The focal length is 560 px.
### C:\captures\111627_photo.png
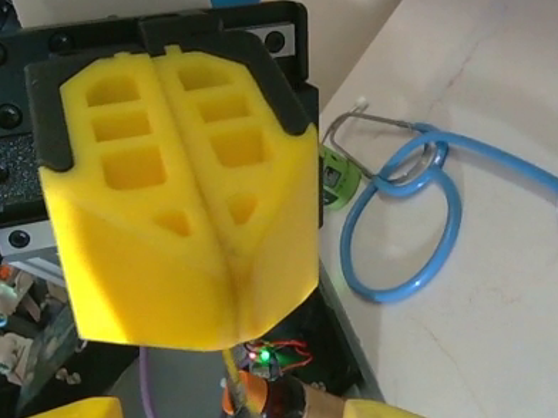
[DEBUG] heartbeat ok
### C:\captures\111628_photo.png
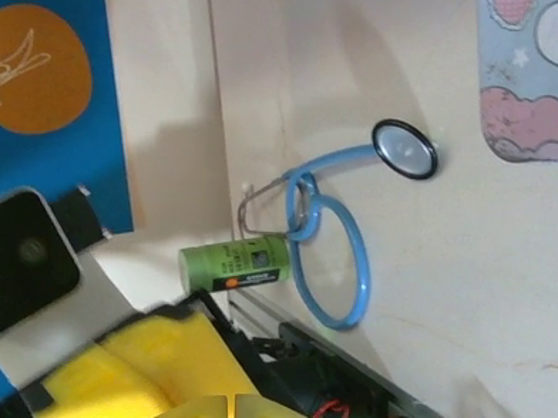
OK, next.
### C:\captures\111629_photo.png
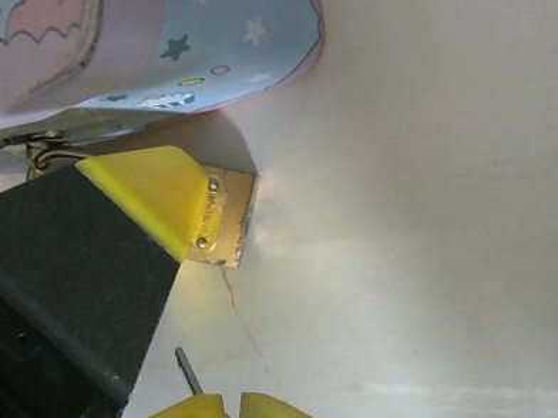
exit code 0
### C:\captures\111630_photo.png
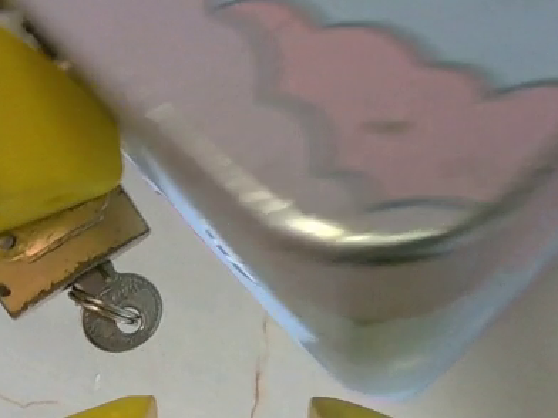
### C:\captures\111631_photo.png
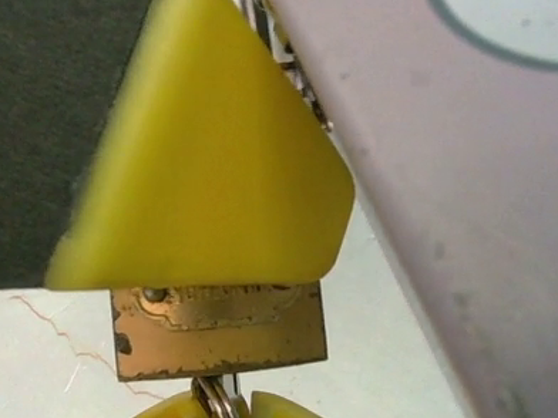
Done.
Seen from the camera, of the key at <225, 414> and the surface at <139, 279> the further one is the key at <225, 414>.
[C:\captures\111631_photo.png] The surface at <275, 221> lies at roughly 67 mm from the camera.
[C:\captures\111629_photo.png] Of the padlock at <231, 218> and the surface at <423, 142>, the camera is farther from the padlock at <231, 218>.
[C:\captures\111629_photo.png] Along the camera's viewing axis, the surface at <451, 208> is 139 mm out.
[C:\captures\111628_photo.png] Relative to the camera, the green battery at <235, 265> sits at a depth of 568 mm.
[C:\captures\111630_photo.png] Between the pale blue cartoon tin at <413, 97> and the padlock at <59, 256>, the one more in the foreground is the pale blue cartoon tin.
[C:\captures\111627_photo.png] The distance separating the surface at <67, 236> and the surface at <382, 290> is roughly 367 mm.
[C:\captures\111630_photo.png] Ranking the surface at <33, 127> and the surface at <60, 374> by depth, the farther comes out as the surface at <60, 374>.
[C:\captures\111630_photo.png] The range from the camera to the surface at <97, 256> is 99 mm.
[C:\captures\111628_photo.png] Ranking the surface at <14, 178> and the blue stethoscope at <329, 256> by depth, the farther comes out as the surface at <14, 178>.
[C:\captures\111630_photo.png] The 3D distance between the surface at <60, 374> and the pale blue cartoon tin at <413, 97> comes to 180 mm.
